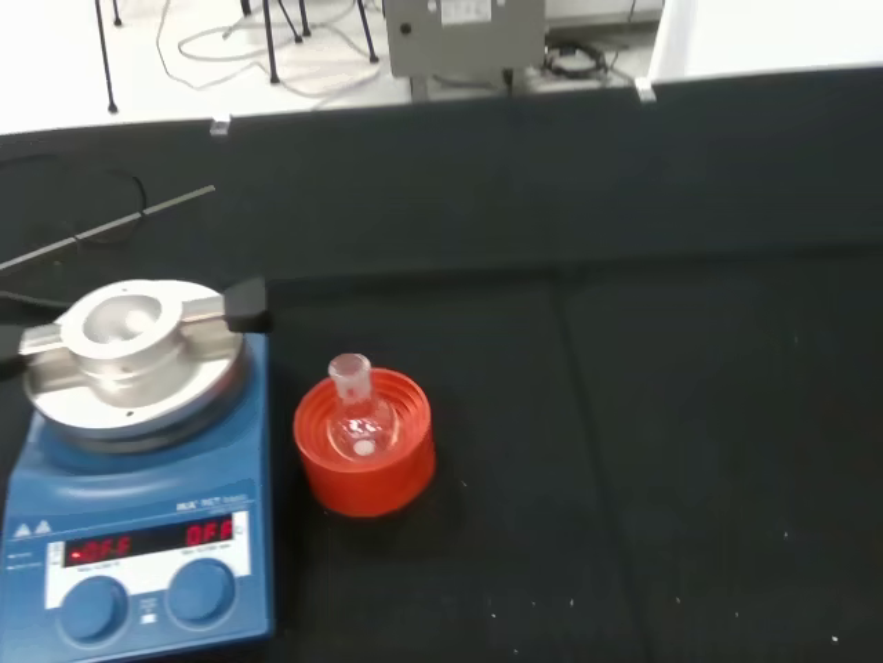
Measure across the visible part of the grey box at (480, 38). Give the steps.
Real size ~ 41.8 cm
Edges: (389, 38), (544, 38)
Apparent size = 544 - 389 = 155 px
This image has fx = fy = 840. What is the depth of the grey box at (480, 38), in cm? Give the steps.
Depth = focal length * real size / apparent size = 840 * 41.8 / 155 = 226.5 cm
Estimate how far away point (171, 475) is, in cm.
53.6
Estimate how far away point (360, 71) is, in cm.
260.7
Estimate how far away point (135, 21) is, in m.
2.948
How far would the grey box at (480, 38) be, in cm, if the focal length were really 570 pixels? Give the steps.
Depth = focal length * real size / apparent size = 570 * 41.8 / 155 = 153.7 cm
